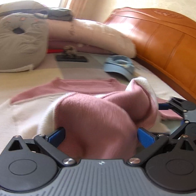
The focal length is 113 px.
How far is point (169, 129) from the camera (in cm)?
31.3
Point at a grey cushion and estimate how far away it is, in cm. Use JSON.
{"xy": [15, 45], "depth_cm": 28.7}
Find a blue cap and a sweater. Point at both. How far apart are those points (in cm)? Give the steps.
Blue cap: at (119, 66), depth: about 51.9 cm
Sweater: at (96, 120), depth: about 13.3 cm
Gap in the image plane: about 21.3 cm
Depth gap = 51.9 - 13.3 = 38.6 cm
Total distance = sqrt(gap in the image plane^2 + depth gap^2) = sqrt(21.3^2 + 38.6^2) = 44.1 cm
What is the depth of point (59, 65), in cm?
43.1
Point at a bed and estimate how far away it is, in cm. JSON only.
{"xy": [76, 72], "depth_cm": 41.8}
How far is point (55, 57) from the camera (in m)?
0.48
